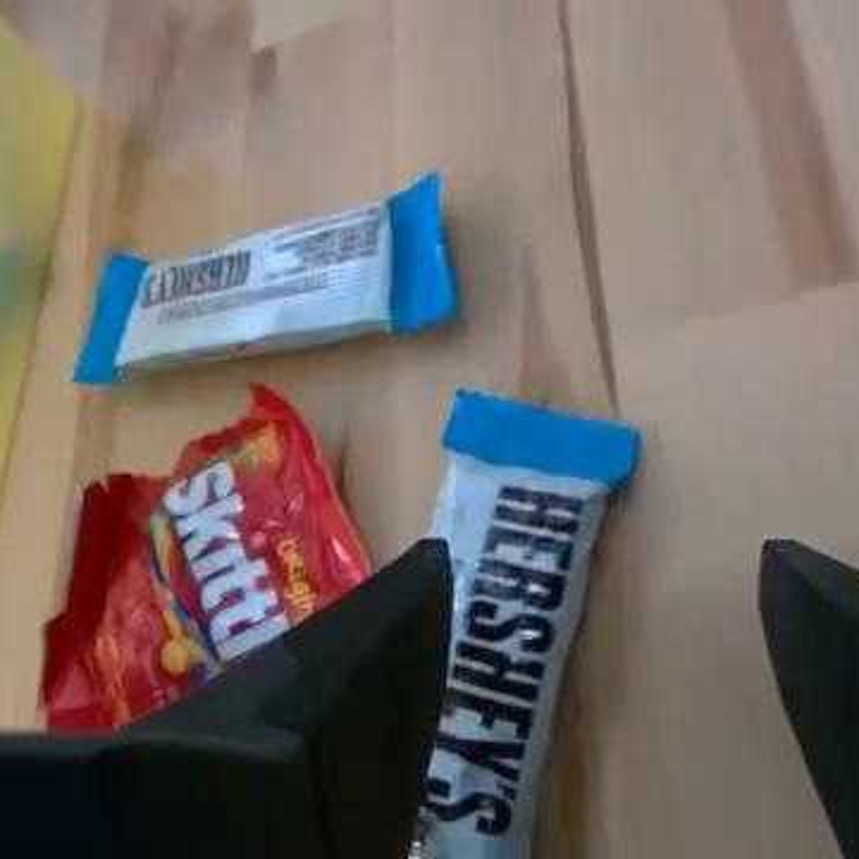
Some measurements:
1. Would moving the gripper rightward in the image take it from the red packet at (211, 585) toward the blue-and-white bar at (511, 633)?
Yes
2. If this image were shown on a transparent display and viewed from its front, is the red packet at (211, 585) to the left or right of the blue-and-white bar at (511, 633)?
Left
